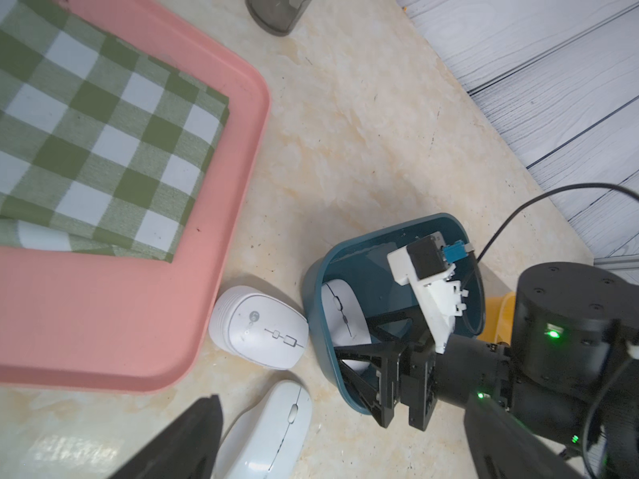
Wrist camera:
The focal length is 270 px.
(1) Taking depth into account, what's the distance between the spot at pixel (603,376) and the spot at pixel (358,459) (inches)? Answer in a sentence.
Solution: A string stretched from the spot at pixel (603,376) to the spot at pixel (358,459) would measure 10 inches.
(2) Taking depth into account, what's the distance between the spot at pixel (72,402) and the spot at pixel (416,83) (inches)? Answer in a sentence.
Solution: A string stretched from the spot at pixel (72,402) to the spot at pixel (416,83) would measure 22 inches.
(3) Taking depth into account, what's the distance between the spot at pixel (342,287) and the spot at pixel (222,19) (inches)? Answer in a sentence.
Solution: A string stretched from the spot at pixel (342,287) to the spot at pixel (222,19) would measure 12 inches.
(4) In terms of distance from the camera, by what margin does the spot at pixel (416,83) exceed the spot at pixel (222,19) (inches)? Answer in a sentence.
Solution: Measured from the camera, the spot at pixel (416,83) sits behind the spot at pixel (222,19) by 6 inches.
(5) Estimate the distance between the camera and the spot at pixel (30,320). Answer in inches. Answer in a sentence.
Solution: The depth of the spot at pixel (30,320) is 8 inches.
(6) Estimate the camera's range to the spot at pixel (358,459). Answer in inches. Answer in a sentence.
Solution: The depth of the spot at pixel (358,459) is 12 inches.
